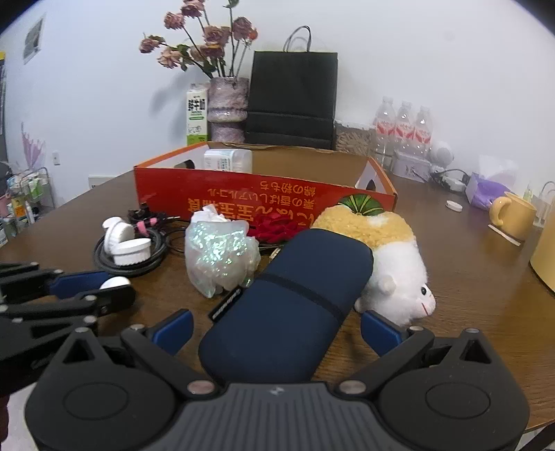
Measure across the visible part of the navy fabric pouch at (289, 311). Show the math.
True span: about 6.5 cm
Edge pixels: (248, 287), (334, 338)
Apparent span = sqrt((334 - 248)^2 + (338 - 287)^2) = 100 px
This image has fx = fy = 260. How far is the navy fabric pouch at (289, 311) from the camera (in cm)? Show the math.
Distance from the camera = focal length * true span / apparent span = 260 * 6.5 / 100 = 16.9 cm
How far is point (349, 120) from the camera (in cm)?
72.8
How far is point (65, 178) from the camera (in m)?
1.177
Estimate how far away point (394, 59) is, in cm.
57.9
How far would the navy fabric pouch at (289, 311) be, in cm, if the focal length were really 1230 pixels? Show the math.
Distance from the camera = focal length * true span / apparent span = 1230 * 6.5 / 100 = 80.0 cm
